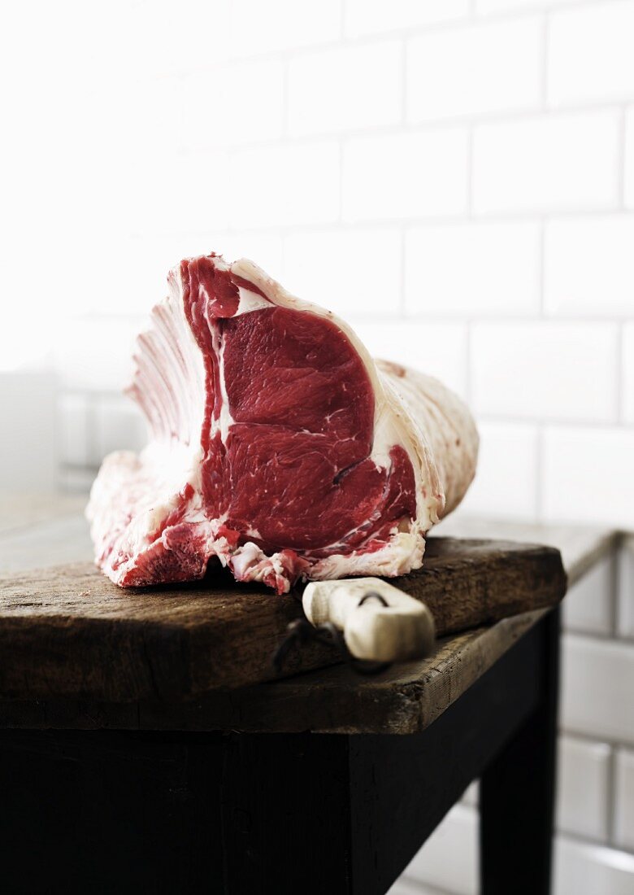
the red raw meat width:
269mm
d(the white subway tile near (x=546, y=162), the red raw meat near (x=273, y=445)):
681mm
greater camera distance (the white subway tile near (x=546, y=162), the knife):
The white subway tile
the red raw meat depth estimate:
996mm
the white subway tile near (x=546, y=162) length:
164mm
